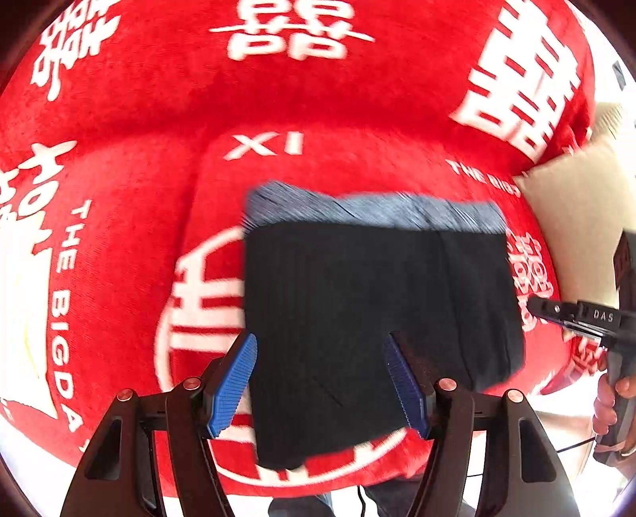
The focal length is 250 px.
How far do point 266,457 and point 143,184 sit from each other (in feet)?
1.062

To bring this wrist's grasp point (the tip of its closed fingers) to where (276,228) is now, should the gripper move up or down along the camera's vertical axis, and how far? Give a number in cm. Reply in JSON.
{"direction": "up", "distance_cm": 6.3}

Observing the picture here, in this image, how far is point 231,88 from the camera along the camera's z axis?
0.769 feet

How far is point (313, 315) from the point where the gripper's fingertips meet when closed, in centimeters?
2.2

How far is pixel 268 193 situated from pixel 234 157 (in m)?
0.164

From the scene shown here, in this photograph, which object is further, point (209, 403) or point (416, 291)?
point (416, 291)

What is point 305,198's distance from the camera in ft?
0.565

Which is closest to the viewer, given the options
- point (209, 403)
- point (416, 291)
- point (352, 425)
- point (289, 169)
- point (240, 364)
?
point (209, 403)

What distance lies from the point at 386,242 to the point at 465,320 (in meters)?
0.098

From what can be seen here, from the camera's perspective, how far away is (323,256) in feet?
0.530

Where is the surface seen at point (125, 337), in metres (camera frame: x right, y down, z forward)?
(-0.200, 0.068, 0.185)

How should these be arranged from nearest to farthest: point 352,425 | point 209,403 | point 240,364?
point 209,403, point 240,364, point 352,425

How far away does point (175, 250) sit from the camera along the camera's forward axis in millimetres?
239

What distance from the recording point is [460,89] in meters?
0.247

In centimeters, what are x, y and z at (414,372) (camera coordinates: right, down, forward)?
(3.4, 3.6, 7.8)

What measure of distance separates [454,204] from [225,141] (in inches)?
11.88

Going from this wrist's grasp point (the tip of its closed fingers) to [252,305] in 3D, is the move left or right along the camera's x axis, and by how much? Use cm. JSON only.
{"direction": "left", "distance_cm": 4.1}

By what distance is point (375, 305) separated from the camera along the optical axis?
16.5 cm

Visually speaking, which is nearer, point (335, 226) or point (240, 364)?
point (240, 364)

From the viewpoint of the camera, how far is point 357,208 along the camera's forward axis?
0.179 meters

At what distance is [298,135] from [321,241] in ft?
0.732

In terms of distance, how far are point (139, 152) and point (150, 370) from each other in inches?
11.46

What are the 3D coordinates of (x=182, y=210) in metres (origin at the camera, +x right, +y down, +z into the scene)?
(-0.166, -0.073, 0.257)

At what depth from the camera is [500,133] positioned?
1.049ft

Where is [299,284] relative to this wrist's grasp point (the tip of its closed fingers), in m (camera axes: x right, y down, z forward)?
(-0.013, -0.027, 0.022)

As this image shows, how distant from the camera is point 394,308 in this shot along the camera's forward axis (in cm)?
16.9
